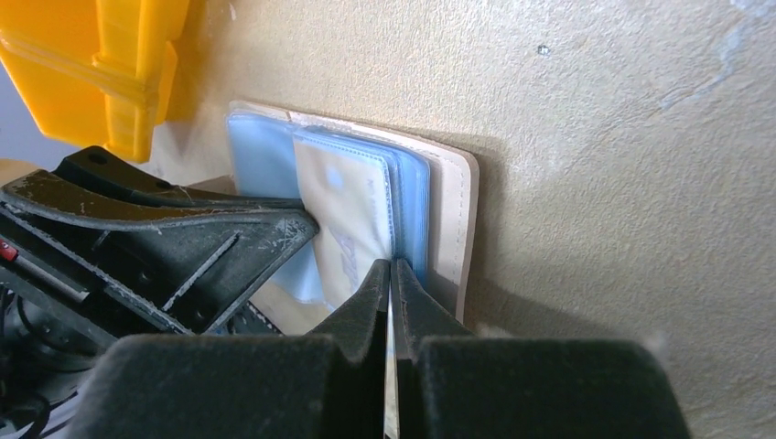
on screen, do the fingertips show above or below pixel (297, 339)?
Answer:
above
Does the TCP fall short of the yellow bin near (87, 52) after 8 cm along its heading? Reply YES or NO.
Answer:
YES
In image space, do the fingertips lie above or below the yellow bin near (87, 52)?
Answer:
below
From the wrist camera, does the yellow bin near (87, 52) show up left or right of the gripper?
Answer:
left
